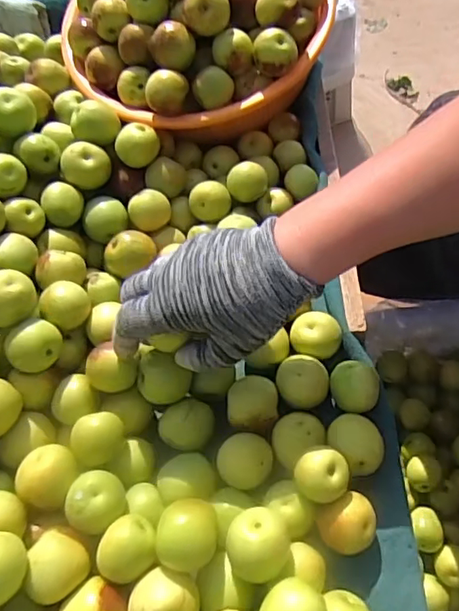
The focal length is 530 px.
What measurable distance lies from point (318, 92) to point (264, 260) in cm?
28.3

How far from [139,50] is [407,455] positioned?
1.594ft

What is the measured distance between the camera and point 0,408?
0.361m

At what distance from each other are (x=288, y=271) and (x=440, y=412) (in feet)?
1.299

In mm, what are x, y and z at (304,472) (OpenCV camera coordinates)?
(47, 101, 332)

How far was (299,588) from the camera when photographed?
0.306 metres

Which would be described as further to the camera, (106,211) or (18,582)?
(106,211)

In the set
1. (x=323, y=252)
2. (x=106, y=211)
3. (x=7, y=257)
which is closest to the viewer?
(x=323, y=252)

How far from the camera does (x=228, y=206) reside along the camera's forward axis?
456 millimetres

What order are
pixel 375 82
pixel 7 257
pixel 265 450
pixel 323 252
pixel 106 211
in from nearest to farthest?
pixel 323 252
pixel 265 450
pixel 7 257
pixel 106 211
pixel 375 82

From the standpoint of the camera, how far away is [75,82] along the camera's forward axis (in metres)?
0.495

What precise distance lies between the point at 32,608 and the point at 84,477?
0.070m

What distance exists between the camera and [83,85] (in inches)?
19.33

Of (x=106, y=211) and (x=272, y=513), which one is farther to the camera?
(x=106, y=211)

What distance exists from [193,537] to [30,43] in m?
0.534

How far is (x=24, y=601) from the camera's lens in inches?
12.77

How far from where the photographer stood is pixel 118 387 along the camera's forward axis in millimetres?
385

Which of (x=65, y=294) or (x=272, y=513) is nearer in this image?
(x=272, y=513)

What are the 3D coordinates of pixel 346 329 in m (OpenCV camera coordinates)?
(0.091, 0.018, 0.406)

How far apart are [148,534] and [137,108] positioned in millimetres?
342

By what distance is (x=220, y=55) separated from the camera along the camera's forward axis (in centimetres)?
44.0

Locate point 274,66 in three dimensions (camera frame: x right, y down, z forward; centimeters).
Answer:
(3.9, -20.7, 43.4)

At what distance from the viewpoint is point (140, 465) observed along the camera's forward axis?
15.18 inches
